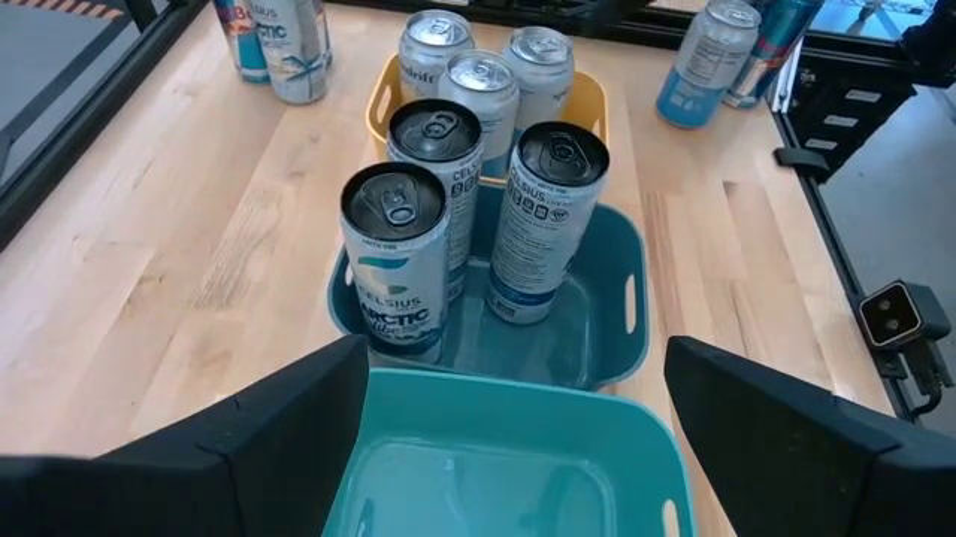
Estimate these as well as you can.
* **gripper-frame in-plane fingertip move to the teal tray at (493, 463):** left by 0.1 in and down by 6.9 in
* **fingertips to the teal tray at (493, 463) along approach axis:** 6.5 in
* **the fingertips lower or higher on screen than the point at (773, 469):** higher
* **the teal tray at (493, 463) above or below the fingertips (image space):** below
